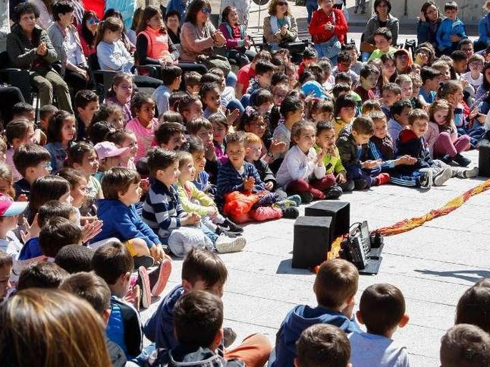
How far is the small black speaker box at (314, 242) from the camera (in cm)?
691.0
